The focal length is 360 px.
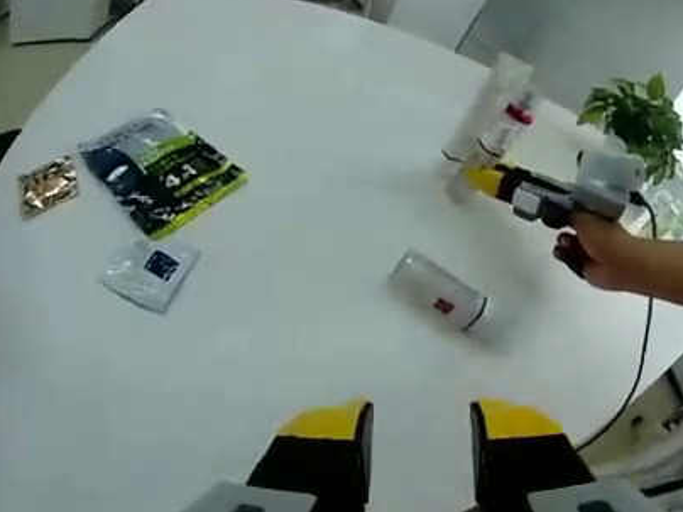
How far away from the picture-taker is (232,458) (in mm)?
180

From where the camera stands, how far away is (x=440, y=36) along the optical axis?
247.6 cm

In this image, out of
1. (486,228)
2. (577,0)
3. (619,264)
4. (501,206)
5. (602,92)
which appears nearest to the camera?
(619,264)

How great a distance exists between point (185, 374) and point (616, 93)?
1235 millimetres

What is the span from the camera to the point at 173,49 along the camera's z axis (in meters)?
0.446

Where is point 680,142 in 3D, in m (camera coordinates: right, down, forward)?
(0.994, -0.340, 0.664)

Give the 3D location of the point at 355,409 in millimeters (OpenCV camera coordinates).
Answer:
(3, 48, 104)

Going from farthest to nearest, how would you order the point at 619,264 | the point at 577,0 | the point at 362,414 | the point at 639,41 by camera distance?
the point at 577,0, the point at 639,41, the point at 619,264, the point at 362,414

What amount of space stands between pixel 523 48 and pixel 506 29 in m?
0.318

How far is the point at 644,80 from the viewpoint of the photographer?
62.53 inches

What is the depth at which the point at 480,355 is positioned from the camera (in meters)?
0.285

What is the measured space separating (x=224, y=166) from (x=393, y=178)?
7.70 inches

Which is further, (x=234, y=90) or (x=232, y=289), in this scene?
(x=234, y=90)

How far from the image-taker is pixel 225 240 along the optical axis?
27.8cm

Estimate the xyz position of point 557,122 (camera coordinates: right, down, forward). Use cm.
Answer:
(73.2, -46.9, 101.1)

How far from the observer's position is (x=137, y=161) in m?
0.289

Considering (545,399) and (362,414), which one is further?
(545,399)

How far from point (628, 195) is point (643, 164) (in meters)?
0.037

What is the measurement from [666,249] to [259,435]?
0.401m

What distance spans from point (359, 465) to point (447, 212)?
362mm

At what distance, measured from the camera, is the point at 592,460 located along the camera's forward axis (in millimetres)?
1006

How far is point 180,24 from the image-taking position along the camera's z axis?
0.513 metres

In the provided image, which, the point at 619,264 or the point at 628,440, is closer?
the point at 619,264
